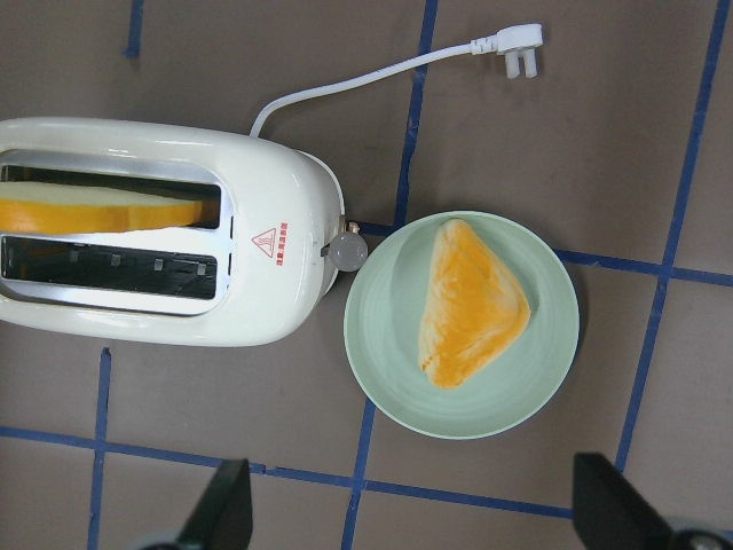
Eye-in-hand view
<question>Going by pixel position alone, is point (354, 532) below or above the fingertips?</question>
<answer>below</answer>
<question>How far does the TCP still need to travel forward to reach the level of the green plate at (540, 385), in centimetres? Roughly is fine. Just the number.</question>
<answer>30</answer>
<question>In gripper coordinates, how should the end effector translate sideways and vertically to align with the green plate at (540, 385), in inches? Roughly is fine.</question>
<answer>5 to the right, then 3 down</answer>
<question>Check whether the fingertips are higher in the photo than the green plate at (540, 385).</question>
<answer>no</answer>
